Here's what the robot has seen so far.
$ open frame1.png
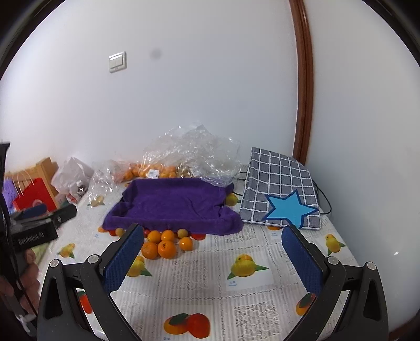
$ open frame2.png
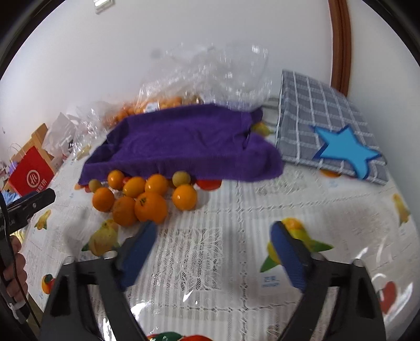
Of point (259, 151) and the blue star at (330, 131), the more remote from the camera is the blue star at (330, 131).
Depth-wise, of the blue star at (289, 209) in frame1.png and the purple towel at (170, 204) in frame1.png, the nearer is the blue star.
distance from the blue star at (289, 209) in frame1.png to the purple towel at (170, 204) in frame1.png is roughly 13.9 inches
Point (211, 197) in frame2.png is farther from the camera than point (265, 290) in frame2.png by 3.6 inches.
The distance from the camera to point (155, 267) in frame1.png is 11.9 inches.
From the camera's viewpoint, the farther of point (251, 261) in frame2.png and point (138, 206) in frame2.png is point (138, 206) in frame2.png.
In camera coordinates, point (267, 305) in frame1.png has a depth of 8.6 inches.
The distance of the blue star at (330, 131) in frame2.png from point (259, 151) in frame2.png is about 7.5 inches.
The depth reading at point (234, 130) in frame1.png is 26.2 inches.
